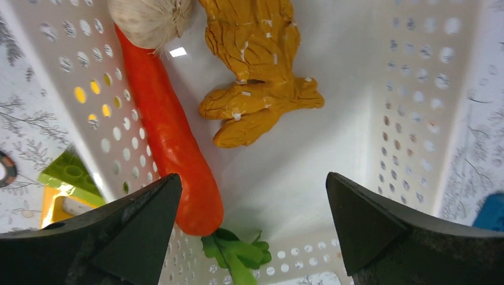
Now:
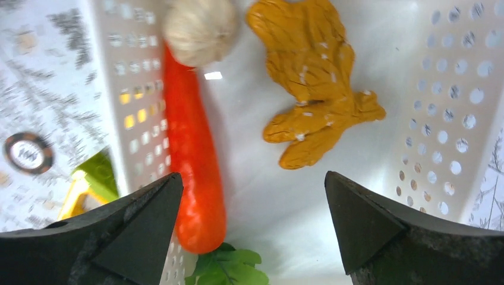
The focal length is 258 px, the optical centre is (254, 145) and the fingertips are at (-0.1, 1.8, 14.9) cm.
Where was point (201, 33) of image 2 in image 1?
[153, 9]
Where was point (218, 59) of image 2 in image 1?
[177, 35]
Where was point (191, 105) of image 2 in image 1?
[160, 89]
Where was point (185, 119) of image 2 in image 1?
[153, 104]
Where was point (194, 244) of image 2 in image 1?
[195, 227]
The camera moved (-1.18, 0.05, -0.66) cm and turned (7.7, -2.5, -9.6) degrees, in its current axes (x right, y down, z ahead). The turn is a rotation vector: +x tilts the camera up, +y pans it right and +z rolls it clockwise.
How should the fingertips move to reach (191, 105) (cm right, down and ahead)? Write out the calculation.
In image 1: (160, 89)
Lens distortion: small
With the camera's turn undone = (160, 89) rotated by (-7.7, 2.5, 9.6) degrees = (182, 112)
Shift in x = 182 − 191 = -9 px, too small to triangulate
Depth ≈ 19.0 cm
Right of the camera = (x − centre x) × depth / focal length = (191 − 254) × 19.0 / 258 = -4.6 cm
Down from the camera = (y − centre y) × depth / focal length = (105 − 145) × 19.0 / 258 = -2.9 cm
Offset = (right, down, depth) − fingertips = (-4.6, -2.9, 19.0) − (-0.1, 1.8, 14.9) = (-4.5, -4.7, 4.1) cm
Between the fingers? no
